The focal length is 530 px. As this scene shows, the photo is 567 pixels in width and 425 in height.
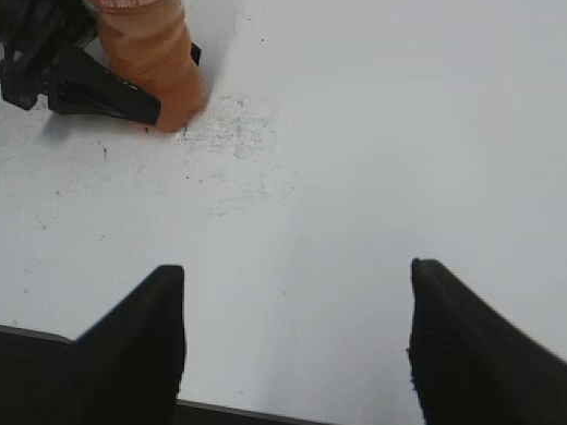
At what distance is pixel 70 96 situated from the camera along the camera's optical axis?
370mm

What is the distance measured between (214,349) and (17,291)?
0.421 feet

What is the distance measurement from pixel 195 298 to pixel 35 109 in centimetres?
20.3

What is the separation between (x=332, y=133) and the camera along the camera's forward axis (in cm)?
40.9

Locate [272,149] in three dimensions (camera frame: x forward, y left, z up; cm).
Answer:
(40.1, 0.9, 4.7)

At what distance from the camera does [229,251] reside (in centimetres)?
35.7

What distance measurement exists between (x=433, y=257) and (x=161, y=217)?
0.18 meters

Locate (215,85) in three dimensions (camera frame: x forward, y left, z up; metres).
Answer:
(0.432, 0.055, 0.103)

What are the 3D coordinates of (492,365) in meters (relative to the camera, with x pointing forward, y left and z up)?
(0.079, -0.031, -0.023)

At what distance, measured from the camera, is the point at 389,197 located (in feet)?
1.25

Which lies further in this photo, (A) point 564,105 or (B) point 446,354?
(A) point 564,105

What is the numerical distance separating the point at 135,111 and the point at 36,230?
0.10 m

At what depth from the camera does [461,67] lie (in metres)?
0.45

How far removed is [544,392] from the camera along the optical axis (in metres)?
0.07

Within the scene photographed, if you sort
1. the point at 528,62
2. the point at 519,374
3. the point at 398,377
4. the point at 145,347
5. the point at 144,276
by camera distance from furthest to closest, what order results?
the point at 528,62, the point at 144,276, the point at 398,377, the point at 145,347, the point at 519,374

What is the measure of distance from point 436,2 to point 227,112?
228mm

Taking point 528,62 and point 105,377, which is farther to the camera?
point 528,62

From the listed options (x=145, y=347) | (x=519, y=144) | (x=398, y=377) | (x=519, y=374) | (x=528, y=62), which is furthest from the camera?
(x=528, y=62)

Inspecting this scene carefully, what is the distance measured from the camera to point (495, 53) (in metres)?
0.45

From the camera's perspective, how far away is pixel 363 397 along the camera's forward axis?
0.31 m

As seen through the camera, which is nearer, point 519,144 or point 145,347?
point 145,347

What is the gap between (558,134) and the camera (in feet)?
1.34

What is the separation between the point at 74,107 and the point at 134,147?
4.8 centimetres
